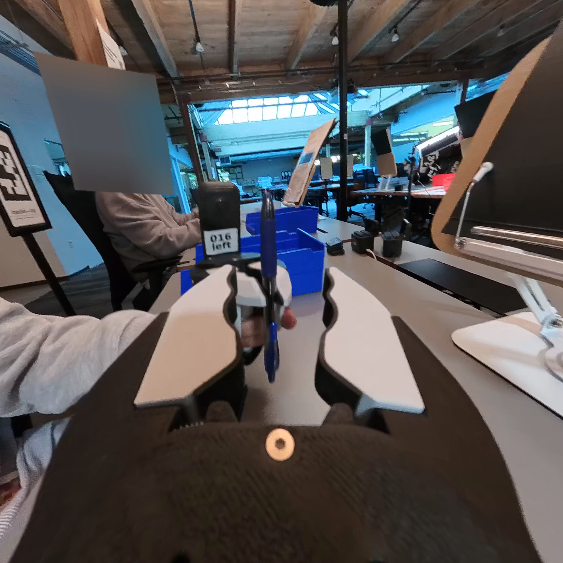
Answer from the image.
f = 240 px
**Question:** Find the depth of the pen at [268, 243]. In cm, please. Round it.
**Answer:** 16 centimeters, roughly.

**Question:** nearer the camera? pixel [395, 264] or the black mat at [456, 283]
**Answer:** It looks like the black mat at [456, 283] is nearer.

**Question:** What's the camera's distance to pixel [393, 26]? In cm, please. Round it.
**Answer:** Roughly 440 centimeters from the viewpoint.

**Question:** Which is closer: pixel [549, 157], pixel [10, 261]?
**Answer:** Pixel [549, 157], by the look of it.

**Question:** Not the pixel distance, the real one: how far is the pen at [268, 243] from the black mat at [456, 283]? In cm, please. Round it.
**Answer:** 48 centimeters or so.

